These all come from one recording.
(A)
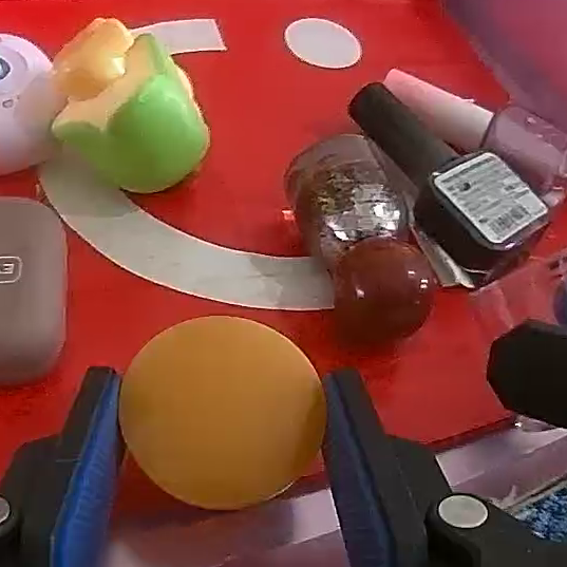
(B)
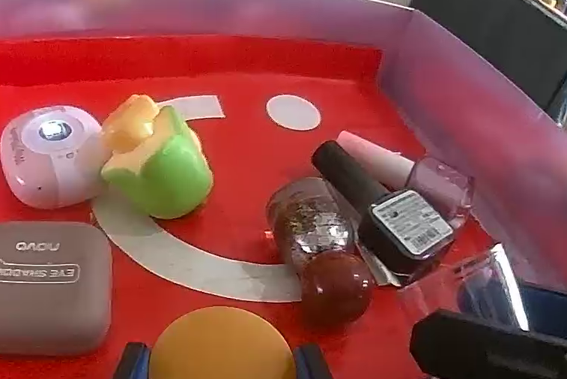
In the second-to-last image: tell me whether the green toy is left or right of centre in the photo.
left

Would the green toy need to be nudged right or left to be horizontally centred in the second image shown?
right

